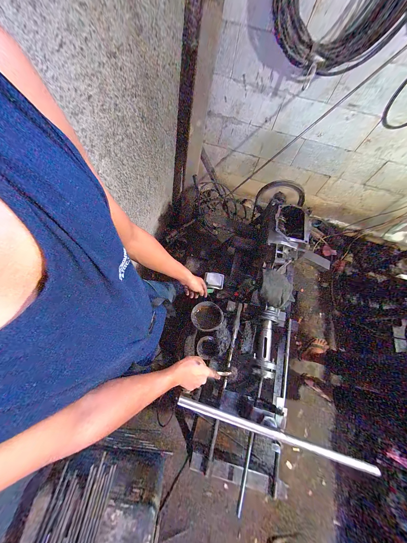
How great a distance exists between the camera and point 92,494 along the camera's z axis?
2.374 ft

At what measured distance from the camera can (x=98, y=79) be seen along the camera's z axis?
565 millimetres

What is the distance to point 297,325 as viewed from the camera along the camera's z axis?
146.2 centimetres

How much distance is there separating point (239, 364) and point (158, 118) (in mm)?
1264

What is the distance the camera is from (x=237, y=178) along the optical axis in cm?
157.4

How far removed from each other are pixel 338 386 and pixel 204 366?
1.184 meters

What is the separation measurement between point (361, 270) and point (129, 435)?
2.060 m

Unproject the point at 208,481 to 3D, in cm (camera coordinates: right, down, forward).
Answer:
(2.9, 125.3, 106.4)

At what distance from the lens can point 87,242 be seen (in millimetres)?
236

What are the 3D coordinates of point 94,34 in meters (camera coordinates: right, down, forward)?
(-0.315, -0.683, 0.515)

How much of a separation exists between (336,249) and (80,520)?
2231mm

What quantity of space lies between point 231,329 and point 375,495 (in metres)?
1.304

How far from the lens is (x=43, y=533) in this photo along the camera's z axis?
26.27 inches

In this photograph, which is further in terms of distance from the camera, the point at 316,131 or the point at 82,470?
the point at 316,131

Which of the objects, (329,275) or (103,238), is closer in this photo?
(103,238)

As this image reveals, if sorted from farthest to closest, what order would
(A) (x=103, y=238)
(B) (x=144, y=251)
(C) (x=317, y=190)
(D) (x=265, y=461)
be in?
(C) (x=317, y=190), (D) (x=265, y=461), (B) (x=144, y=251), (A) (x=103, y=238)

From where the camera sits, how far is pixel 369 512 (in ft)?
3.128

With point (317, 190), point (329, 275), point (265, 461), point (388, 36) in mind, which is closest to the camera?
point (265, 461)

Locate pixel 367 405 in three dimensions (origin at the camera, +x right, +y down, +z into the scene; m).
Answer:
(0.980, 0.800, 1.068)

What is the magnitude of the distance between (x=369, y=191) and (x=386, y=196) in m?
0.140

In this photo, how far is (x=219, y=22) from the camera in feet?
2.908

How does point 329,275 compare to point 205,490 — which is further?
point 329,275

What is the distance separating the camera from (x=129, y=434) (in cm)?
106.8
